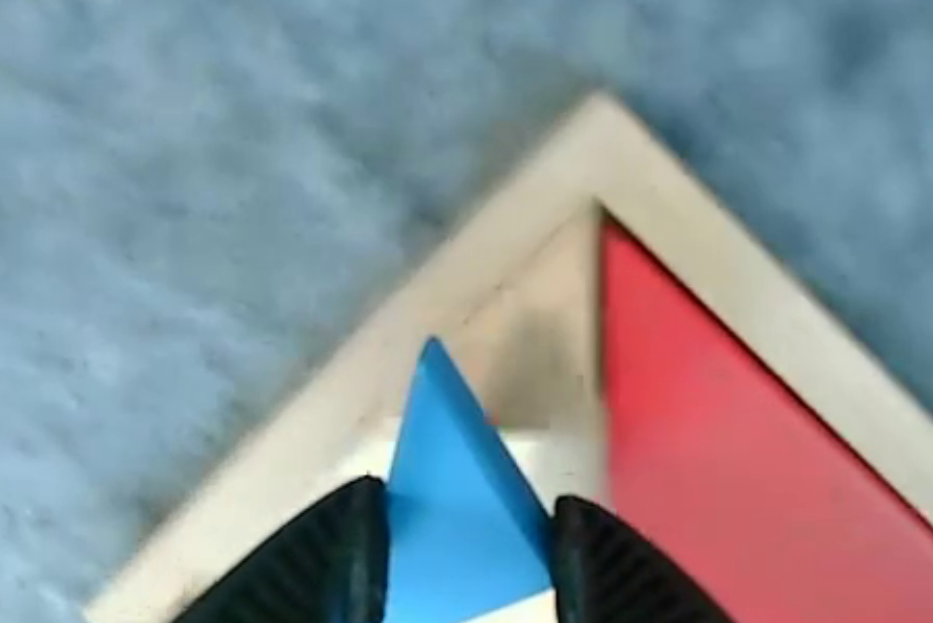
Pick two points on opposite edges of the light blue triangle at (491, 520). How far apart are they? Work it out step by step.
Physical span ≈ 2.1 cm
Opposite edges: (388, 497), (548, 534)
Span in pixels = √((548 − 388)² + (534 − 497)²) = 164 px
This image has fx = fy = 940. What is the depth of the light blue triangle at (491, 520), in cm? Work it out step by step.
Distance from the camera = focal length × physical span ÷ span in pixels = 940 × 2.1 ÷ 164 = 12.0 cm
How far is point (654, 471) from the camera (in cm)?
13.5
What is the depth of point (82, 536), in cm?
16.0
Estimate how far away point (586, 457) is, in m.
0.136
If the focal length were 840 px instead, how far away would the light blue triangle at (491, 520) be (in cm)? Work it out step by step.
Distance from the camera = focal length × physical span ÷ span in pixels = 840 × 2.1 ÷ 164 = 10.8 cm
